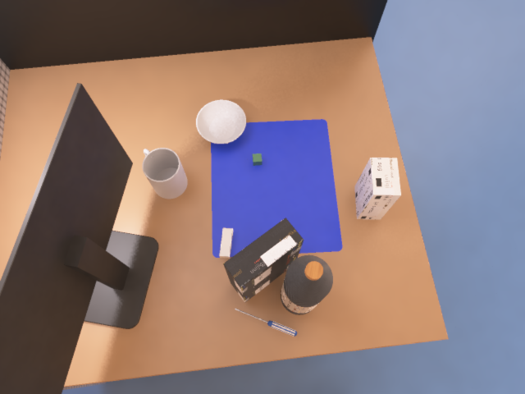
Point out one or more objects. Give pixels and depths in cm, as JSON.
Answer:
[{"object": "bottle", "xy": [306, 284], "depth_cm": 75.3}, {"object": "screwdriver", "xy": [275, 325], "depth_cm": 98.0}]

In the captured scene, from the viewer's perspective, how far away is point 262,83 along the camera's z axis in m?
1.228

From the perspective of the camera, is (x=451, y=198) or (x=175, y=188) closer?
(x=175, y=188)

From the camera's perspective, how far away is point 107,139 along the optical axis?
85.7cm

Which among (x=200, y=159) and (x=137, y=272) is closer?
(x=137, y=272)

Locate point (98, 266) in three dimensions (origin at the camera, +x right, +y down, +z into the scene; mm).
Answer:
(-323, 136, 845)

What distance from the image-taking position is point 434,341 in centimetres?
178.8

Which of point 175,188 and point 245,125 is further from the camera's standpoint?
point 245,125

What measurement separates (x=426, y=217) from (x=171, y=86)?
133.0 cm

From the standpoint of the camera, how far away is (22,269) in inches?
25.19

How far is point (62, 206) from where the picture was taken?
0.725 m

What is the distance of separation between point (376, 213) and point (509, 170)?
1.388 metres

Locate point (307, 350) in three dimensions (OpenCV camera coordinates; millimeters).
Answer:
(101, 347, 974)

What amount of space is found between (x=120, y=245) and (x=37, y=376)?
1.205 ft

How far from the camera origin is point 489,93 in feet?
7.291

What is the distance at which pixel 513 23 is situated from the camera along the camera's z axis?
2385 millimetres

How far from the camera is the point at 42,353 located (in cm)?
73.7

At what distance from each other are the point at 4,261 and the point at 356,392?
1360 millimetres
